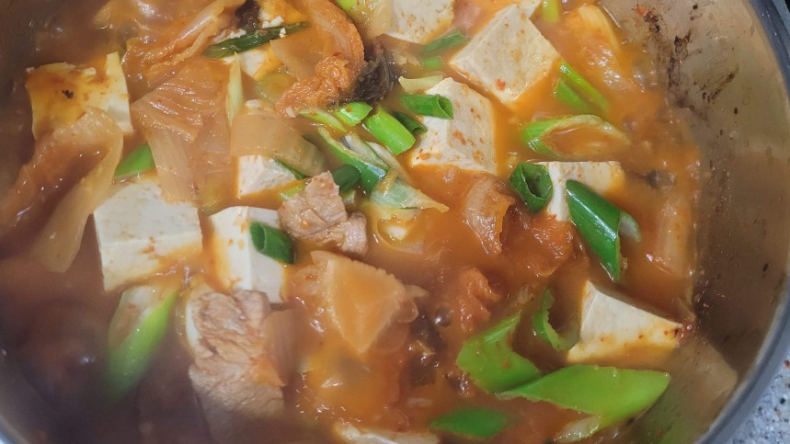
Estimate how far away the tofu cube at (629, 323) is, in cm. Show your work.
Endpoints: (579, 325), (681, 325)
Actual size ≈ 2.8 cm
Apparent size = 681 − 579 = 102 px
Focal length ≈ 710 px
Distance = focal length × actual size ÷ apparent size = 710 × 2.8 ÷ 102 = 19.5 cm
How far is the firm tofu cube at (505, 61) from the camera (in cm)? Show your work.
Endpoints: (461, 76), (525, 12)
Actual size ≈ 2.9 cm
Apparent size = √((525 − 461)² + (76 − 12)²) = 91 px
Distance = focal length × actual size ÷ apparent size = 710 × 2.9 ÷ 91 = 22.6 cm
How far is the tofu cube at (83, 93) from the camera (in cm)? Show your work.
Endpoints: (30, 105), (128, 92)
Actual size ≈ 2.9 cm
Apparent size = √((128 − 30)² + (105 − 92)²) = 99 px
Distance = focal length × actual size ÷ apparent size = 710 × 2.9 ÷ 99 = 20.8 cm
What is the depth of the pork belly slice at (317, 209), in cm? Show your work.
Endpoints: (307, 180), (363, 255)
Actual size ≈ 2.6 cm
Apparent size = √((363 − 307)² + (255 − 180)²) = 94 px
Distance = focal length × actual size ÷ apparent size = 710 × 2.6 ÷ 94 = 19.6 cm
